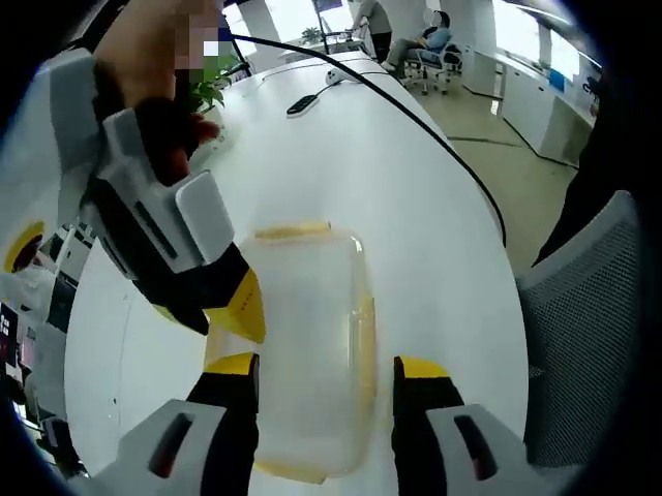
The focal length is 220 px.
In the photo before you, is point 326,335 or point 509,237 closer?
point 326,335

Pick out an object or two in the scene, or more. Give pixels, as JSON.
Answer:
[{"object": "mesh chair", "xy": [590, 331]}, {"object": "clear container", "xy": [307, 341]}]

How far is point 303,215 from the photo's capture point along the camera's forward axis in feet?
0.904

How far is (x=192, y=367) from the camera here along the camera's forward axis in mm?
200

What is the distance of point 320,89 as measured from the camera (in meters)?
0.544

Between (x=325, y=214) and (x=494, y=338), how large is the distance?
0.785 ft

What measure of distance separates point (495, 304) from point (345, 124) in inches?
15.72

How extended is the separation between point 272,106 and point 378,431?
754mm

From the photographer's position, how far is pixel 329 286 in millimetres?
220

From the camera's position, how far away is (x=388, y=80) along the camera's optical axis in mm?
519

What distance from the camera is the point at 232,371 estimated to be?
0.074 meters

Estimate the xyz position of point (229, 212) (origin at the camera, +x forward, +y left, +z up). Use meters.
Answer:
(0.315, 0.157, 0.068)

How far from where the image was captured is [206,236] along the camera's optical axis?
0.068 meters

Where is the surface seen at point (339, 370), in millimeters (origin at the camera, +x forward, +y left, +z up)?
(177, -9, -103)

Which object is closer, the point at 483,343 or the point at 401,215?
the point at 483,343

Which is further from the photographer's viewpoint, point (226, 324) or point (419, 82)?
point (419, 82)

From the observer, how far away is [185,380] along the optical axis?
0.630 ft

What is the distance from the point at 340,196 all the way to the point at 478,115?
266.0 centimetres
